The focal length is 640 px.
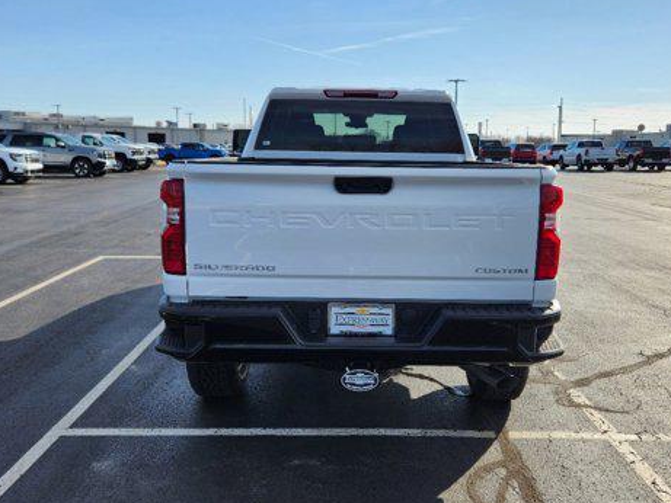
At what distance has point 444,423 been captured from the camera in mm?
4158

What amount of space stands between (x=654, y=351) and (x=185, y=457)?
13.5 feet

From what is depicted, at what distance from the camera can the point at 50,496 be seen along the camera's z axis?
3329 mm

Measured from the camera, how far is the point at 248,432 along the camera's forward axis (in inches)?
159

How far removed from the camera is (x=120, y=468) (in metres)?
3.61

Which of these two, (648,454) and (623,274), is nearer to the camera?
(648,454)

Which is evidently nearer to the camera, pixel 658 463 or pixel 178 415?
pixel 658 463

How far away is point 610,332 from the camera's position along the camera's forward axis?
6.10 meters

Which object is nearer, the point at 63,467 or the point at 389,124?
the point at 63,467

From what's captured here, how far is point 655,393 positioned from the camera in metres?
4.63

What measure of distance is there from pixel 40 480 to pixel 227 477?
988 mm

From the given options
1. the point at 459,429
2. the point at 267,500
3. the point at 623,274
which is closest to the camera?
the point at 267,500

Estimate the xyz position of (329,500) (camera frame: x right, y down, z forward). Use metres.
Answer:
(-0.03, 1.26, 3.25)

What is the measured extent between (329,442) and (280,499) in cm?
68

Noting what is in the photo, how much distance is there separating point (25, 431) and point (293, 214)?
7.43 ft

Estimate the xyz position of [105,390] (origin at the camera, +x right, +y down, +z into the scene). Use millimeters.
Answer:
(-1658, 1003, 4706)

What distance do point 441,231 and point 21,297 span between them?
5.83m

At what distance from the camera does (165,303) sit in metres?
3.46

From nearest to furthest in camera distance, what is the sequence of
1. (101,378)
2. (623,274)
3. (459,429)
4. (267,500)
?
(267,500) → (459,429) → (101,378) → (623,274)

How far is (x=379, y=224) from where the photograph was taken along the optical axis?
329 cm

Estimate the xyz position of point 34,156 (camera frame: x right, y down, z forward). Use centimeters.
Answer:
(-1165, -370, 2520)

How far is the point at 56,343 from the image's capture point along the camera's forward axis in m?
5.75

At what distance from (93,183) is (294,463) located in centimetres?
2415
